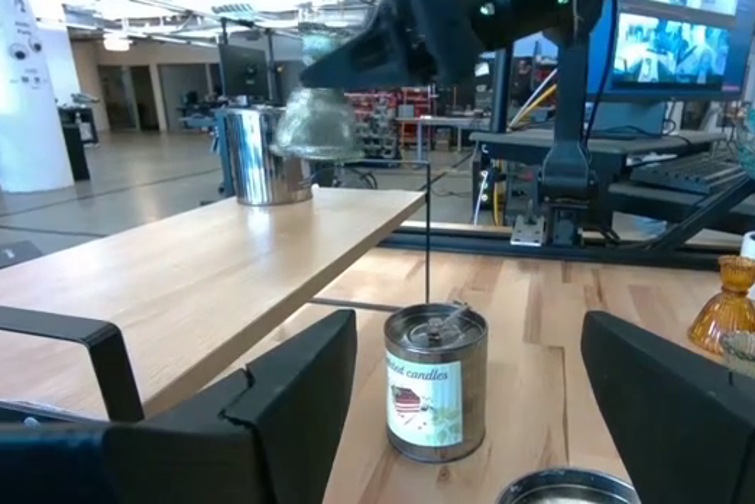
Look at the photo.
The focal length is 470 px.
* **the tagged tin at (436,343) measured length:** 10.5cm
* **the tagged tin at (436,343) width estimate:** 6.6cm
